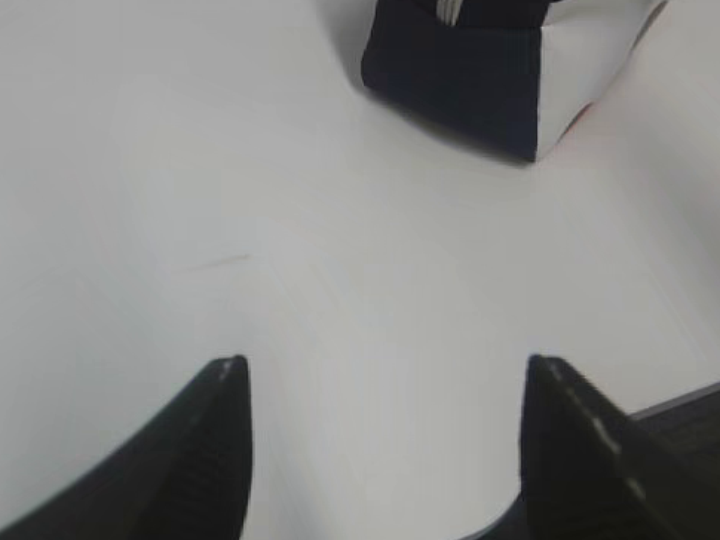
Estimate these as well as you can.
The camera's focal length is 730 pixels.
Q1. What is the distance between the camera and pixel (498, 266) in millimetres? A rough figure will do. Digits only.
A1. 462

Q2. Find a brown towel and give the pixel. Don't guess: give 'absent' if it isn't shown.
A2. absent

